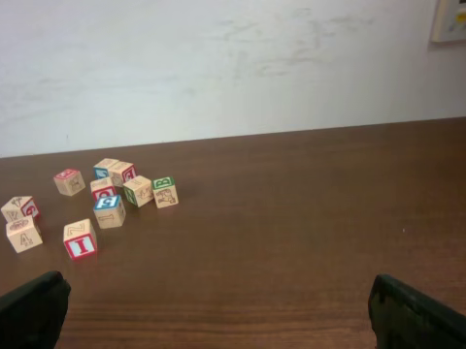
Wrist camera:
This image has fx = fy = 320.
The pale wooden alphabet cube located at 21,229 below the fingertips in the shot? no
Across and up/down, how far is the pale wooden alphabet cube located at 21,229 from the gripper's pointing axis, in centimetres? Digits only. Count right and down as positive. [-23.9, 14.9]
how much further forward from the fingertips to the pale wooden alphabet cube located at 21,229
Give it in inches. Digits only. 9.6
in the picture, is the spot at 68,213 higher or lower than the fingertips higher
